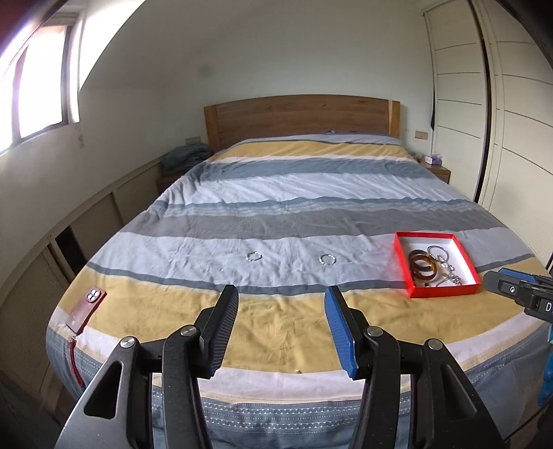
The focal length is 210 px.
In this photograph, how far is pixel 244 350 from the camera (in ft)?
1.066

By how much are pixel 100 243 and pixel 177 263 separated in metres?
1.105

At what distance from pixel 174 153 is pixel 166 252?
1.580 metres

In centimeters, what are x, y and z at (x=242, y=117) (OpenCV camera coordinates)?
(-35.9, -107.4, 171.4)

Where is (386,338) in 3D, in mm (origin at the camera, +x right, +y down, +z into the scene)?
(42, 41, 70)

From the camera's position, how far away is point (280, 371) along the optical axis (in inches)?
11.50

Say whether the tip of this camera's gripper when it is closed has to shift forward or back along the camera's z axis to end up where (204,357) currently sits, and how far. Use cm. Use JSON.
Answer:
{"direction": "back", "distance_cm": 6.5}

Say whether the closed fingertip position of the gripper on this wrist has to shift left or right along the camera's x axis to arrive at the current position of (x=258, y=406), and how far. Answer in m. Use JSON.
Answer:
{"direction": "left", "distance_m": 0.032}

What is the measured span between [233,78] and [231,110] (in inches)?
12.99

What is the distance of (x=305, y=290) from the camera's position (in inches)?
17.10

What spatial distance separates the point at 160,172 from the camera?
171.3cm

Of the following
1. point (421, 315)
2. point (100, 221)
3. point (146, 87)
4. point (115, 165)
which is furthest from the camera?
point (146, 87)

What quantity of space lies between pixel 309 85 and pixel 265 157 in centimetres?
90.0

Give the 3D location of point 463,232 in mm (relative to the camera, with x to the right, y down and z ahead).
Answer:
(636, -10, 543)

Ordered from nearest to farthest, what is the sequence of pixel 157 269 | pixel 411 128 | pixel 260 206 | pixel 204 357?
pixel 204 357
pixel 157 269
pixel 260 206
pixel 411 128

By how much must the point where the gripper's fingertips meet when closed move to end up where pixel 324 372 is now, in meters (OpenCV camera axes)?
(0.067, 0.180, 0.150)

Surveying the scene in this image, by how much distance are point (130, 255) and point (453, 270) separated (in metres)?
0.923

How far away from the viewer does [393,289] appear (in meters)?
0.409

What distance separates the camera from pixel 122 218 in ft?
4.230

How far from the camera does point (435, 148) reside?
1.721m

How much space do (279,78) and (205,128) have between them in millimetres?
854

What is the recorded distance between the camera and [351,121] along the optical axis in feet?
5.513

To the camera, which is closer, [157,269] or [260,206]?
[157,269]

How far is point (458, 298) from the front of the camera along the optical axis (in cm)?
34.7

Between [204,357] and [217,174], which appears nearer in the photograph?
[204,357]

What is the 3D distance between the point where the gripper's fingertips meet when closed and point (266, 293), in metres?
0.320

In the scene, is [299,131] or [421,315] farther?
[299,131]
